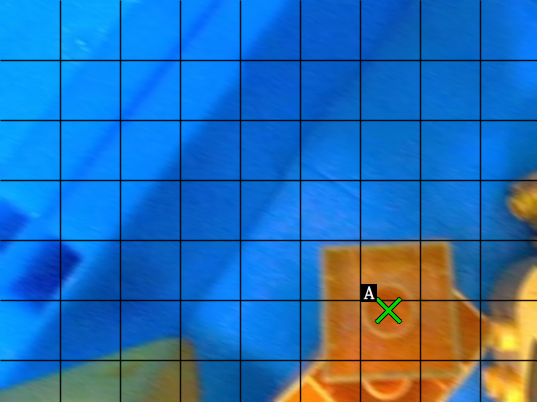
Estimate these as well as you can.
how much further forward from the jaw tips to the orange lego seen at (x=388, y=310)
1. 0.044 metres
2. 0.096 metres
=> 1
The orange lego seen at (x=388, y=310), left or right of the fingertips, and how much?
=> 0.007 metres right
